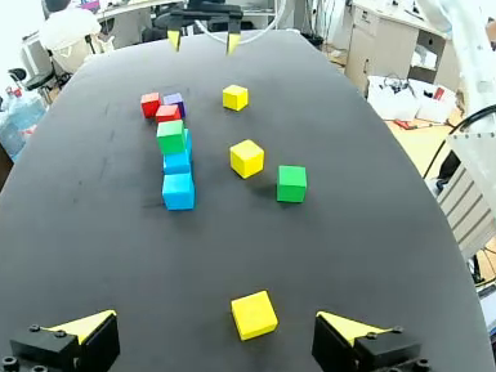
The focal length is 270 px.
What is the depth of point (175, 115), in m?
0.39
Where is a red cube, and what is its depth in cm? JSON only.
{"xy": [148, 101], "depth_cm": 41.2}
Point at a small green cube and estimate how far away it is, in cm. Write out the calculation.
Pixel: (293, 179)
Edge pixels: (291, 166), (291, 201)
Span in pixels = 201 - 166 = 35 px
Physical span ≈ 3.9 cm
Distance = focal length × physical span / span in pixels = 270 × 3.9 / 35 = 30.1 cm
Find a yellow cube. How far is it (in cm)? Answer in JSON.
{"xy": [255, 317], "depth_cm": 20.4}
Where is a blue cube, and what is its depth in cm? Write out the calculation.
Pixel: (178, 186)
Edge pixels: (178, 174), (178, 209)
Span in pixels = 209 - 174 = 35 px
Physical span ≈ 3.9 cm
Distance = focal length × physical span / span in pixels = 270 × 3.9 / 35 = 30.1 cm
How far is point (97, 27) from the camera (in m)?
1.57
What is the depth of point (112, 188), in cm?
34.0
